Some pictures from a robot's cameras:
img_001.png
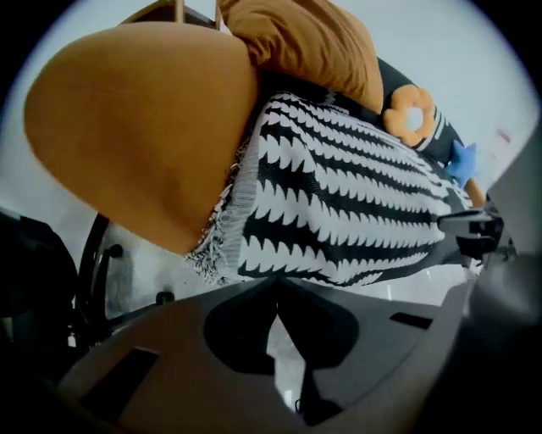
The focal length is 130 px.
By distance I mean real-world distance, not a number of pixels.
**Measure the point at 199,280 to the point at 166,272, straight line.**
16.0 centimeters.

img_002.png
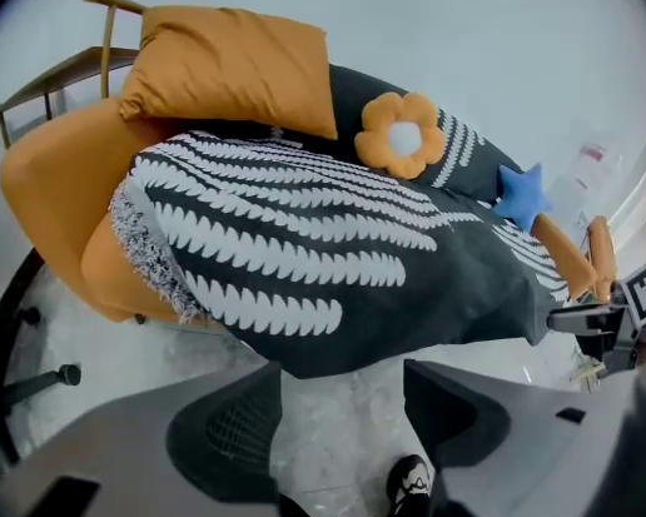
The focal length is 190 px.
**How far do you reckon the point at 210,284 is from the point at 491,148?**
103.1 centimeters.

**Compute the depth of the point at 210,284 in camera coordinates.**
18.3 centimeters.

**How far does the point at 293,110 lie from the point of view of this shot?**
36.7 centimeters.

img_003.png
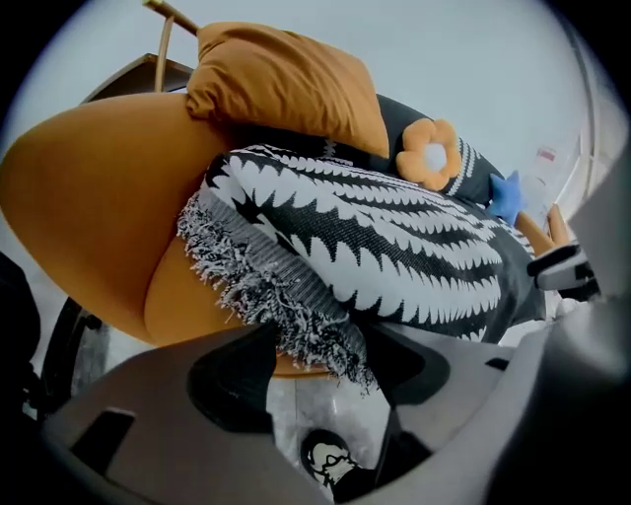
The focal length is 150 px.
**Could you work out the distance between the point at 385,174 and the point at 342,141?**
21.7 centimeters.

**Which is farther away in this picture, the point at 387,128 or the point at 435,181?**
The point at 435,181.

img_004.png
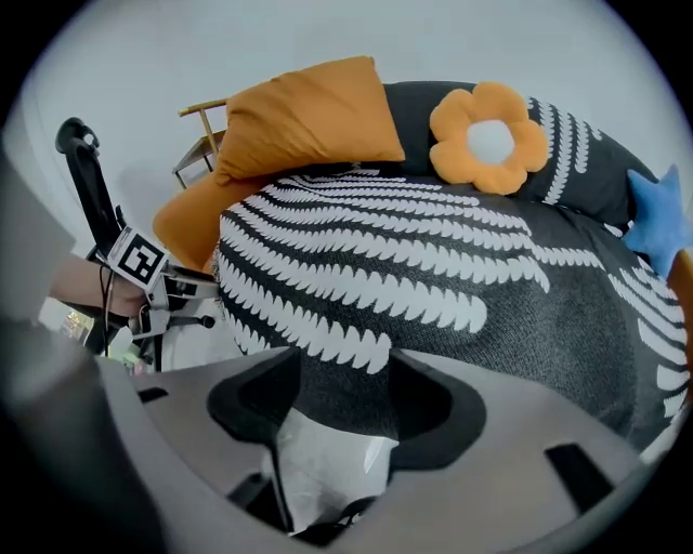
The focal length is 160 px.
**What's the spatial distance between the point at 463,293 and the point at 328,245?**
18.0 centimeters.

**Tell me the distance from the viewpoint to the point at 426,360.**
6.8 centimeters.

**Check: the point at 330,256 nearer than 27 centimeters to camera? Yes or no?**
Yes.

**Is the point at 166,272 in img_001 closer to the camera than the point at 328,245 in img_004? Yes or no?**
No.

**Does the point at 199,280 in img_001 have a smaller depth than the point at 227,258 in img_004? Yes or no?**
No.

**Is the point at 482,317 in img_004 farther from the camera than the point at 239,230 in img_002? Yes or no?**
No.

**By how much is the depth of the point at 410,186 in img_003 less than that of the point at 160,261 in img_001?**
8.9 centimeters.

